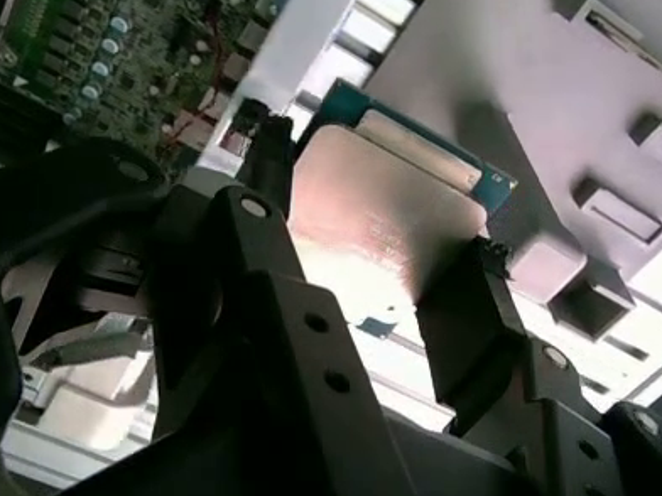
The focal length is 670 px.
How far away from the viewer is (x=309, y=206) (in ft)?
0.46

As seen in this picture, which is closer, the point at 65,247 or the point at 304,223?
the point at 65,247

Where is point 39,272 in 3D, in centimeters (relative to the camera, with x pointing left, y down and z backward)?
(3.9, 0.3, -8.8)

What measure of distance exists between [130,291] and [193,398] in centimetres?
2.2

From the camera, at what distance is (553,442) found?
0.298 feet

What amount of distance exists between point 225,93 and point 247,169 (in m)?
0.21

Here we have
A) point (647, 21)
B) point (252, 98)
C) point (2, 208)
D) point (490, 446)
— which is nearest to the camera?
point (2, 208)

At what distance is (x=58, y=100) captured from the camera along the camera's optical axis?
36.0 cm

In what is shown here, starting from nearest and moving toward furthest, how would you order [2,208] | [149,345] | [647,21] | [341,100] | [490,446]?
[2,208] → [490,446] → [341,100] → [149,345] → [647,21]

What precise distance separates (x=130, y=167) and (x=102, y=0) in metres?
0.27

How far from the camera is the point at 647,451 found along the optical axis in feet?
0.34

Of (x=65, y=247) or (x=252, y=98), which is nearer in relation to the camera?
(x=65, y=247)

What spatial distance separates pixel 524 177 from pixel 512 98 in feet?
0.29

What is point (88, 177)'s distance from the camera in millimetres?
99

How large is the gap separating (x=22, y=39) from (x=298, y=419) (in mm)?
336

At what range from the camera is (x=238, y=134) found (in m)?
0.21

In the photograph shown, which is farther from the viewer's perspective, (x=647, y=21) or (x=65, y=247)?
(x=647, y=21)

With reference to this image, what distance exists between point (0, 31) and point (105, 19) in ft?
0.18

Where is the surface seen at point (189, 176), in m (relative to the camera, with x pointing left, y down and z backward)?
(0.025, -0.013, -0.120)

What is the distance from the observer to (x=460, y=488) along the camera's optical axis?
8.1 centimetres

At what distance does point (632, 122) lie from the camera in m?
0.38

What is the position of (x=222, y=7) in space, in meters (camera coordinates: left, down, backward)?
(0.054, -0.119, -0.332)

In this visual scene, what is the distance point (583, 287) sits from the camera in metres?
0.44
